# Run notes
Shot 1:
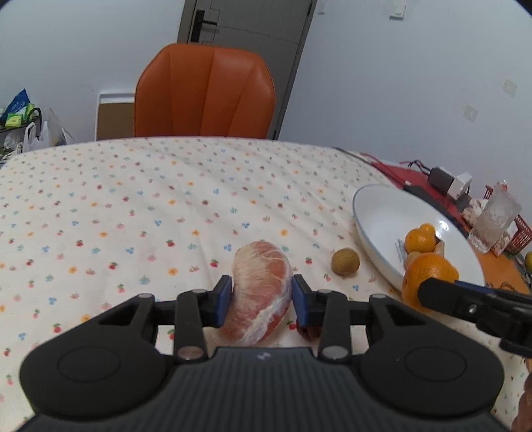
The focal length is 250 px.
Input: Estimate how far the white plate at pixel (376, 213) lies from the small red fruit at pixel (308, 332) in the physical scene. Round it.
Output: around 0.20m
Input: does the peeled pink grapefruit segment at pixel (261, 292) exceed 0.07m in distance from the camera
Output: yes
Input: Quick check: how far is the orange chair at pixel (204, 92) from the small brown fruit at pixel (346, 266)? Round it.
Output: around 0.81m
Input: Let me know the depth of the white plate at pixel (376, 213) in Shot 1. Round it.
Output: around 0.30m
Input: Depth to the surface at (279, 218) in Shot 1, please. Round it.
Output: around 0.27m
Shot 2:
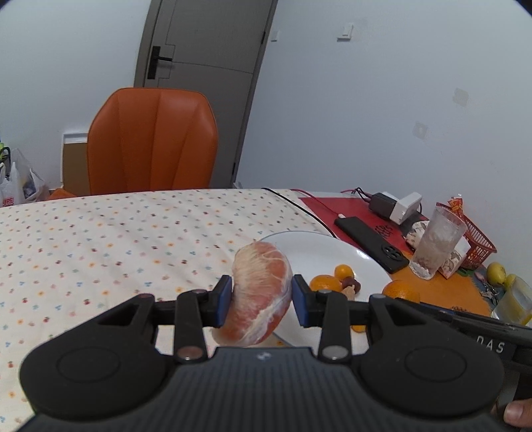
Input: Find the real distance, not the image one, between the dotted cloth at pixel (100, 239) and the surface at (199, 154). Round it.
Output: around 0.60m
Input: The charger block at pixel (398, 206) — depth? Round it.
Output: around 0.52m
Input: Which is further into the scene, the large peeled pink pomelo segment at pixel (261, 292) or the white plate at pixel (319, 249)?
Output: the white plate
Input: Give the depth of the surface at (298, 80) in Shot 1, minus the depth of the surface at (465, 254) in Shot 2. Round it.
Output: 1.20m
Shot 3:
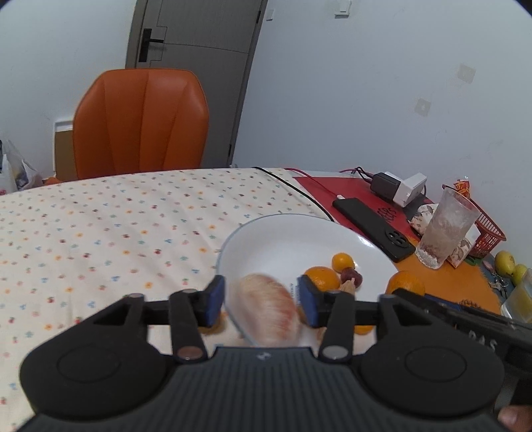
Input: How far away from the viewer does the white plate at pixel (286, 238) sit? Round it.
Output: around 0.30m
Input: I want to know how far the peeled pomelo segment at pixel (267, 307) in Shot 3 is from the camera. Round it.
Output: around 0.21m
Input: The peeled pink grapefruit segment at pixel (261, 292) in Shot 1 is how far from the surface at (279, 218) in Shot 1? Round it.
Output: around 0.14m
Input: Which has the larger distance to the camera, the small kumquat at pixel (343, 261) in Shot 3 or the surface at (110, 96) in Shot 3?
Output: the surface at (110, 96) in Shot 3
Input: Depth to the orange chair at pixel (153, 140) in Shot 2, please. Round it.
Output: around 0.82m
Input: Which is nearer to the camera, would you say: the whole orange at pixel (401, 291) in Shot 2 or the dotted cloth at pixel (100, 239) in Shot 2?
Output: the whole orange
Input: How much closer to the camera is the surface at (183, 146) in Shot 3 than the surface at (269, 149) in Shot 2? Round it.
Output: 0.81m
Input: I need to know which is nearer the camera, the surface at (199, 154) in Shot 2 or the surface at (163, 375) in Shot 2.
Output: the surface at (163, 375) in Shot 2
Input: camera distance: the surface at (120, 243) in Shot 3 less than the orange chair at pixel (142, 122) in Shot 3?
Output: yes
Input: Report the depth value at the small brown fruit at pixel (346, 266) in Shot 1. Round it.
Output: around 0.22m
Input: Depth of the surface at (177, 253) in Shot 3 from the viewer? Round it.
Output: around 0.27m
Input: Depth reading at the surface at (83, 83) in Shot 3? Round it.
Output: around 1.10m
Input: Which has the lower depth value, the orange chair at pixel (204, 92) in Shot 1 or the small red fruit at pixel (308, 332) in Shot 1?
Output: the small red fruit
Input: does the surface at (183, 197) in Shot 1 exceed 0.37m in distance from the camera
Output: no
